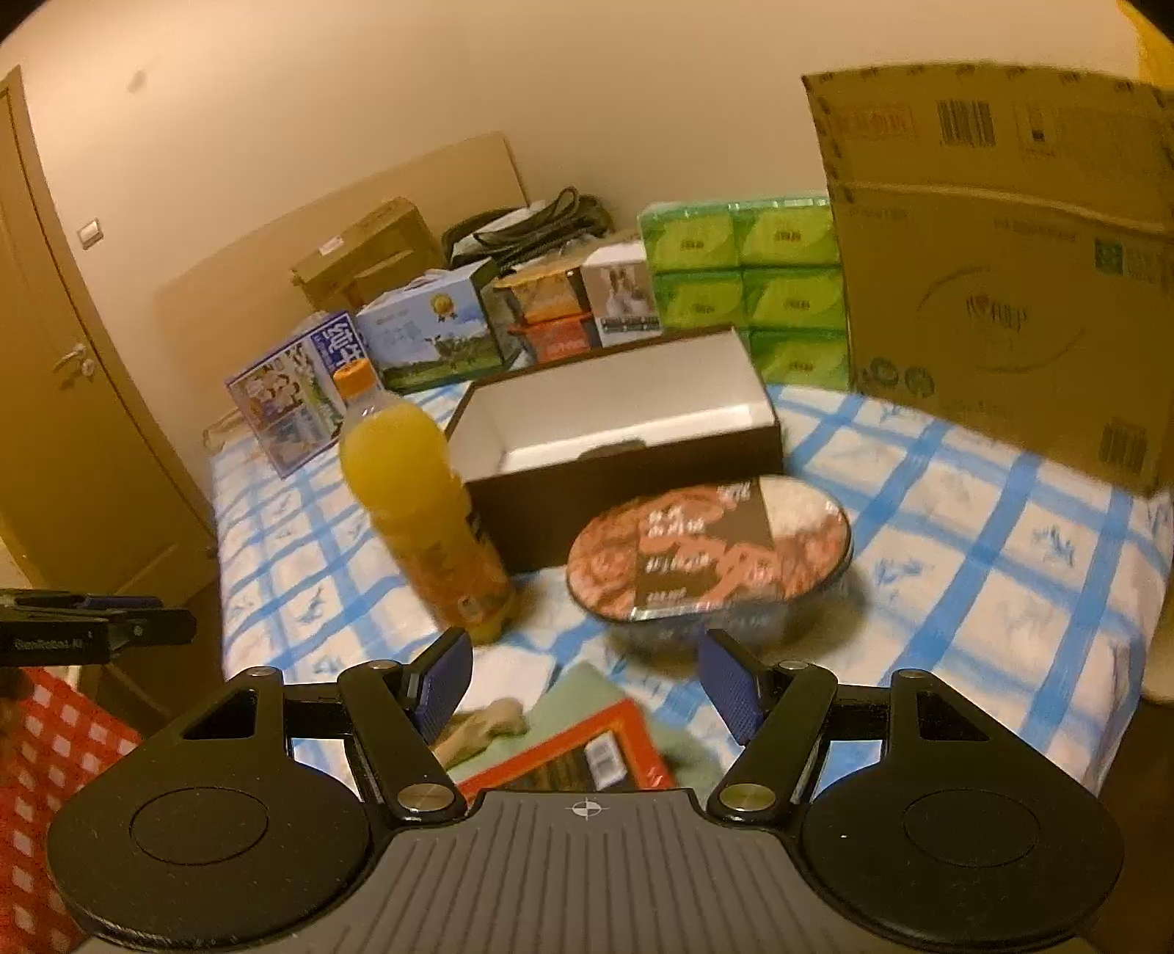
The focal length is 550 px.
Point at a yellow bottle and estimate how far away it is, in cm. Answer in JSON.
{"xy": [393, 452], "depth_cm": 39.3}
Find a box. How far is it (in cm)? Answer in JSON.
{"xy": [1004, 210], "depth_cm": 32.9}
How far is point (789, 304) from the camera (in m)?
0.623
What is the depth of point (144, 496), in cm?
146.2
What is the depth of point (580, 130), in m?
1.413
